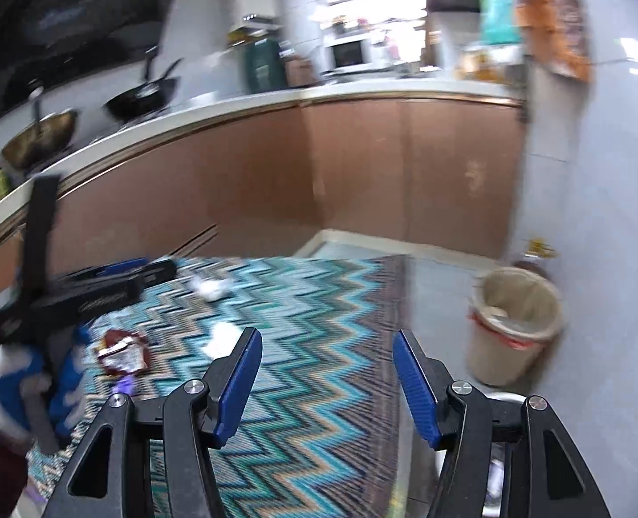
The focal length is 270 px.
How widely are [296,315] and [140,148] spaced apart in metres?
0.595

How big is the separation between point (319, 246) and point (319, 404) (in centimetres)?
118.1

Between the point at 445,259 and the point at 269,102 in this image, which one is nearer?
the point at 269,102

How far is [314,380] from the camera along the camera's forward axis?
29.1cm

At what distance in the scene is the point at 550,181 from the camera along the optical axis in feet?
1.927

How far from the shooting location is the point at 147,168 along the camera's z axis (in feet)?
1.963

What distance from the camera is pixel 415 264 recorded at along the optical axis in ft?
3.918

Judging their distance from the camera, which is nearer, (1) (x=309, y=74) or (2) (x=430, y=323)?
(2) (x=430, y=323)

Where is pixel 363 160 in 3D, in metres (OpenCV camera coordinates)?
(0.186, -0.417, 1.100)

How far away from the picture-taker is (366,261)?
0.456 meters

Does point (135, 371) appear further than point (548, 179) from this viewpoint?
No

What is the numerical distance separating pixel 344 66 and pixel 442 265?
1257 mm

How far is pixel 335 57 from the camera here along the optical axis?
1329 millimetres

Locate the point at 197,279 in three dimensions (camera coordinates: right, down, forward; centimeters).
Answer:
(-21.3, 3.6, 45.0)

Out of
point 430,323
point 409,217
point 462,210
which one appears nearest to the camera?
point 430,323

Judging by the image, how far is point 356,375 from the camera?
287 millimetres

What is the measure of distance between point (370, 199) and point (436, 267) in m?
0.429

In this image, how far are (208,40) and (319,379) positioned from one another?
1.690 meters

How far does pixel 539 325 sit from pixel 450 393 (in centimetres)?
76.6

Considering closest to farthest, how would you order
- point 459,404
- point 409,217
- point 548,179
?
point 459,404, point 548,179, point 409,217

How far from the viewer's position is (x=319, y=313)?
1.253ft

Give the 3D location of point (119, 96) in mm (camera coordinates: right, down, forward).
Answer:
(-675, -544, 613)

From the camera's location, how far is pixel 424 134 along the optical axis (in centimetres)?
90.1
